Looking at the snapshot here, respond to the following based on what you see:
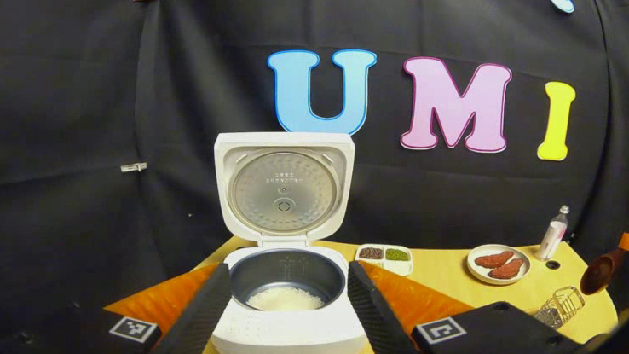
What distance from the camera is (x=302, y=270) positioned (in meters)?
0.53

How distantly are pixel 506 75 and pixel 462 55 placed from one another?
167 millimetres

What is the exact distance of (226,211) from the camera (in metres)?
0.48

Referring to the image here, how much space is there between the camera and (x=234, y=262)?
1.533 ft

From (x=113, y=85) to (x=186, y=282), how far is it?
93.4 centimetres

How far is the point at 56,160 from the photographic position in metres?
0.54

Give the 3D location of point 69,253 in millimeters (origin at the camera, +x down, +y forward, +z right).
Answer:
(331, 590, -774)

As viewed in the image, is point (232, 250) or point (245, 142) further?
point (232, 250)

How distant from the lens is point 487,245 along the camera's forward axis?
27.60 inches

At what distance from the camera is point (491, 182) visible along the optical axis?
74.6 centimetres

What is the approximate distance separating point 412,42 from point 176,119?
831 mm

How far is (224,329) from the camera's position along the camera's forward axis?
284 mm

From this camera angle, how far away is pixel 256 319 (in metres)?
0.31

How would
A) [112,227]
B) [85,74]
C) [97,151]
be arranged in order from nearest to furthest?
[85,74] < [97,151] < [112,227]

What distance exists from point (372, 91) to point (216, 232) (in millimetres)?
779

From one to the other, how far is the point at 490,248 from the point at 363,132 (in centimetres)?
58.1

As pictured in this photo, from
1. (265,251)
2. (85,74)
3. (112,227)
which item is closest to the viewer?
(265,251)

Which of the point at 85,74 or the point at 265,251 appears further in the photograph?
the point at 85,74

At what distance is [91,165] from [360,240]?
36.79 inches

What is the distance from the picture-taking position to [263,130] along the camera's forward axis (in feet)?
2.71

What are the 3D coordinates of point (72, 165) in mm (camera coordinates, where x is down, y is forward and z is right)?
(-9, 599, -743)

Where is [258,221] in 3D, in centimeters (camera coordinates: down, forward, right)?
(10.0, 51.7, -10.6)
